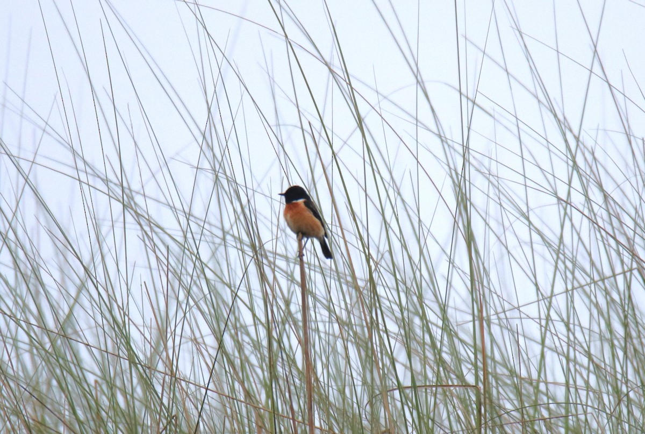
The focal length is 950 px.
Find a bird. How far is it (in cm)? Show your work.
Location: (304, 217)
Edge pixels: (287, 189), (330, 258)
Size in pixels = √((330 − 287)² + (258 − 189)²) = 81 px
True size ≈ 11.5 cm
Distance from the camera = focal length × true size / size in pixels = 950 × 11.5 / 81 = 134.9 cm
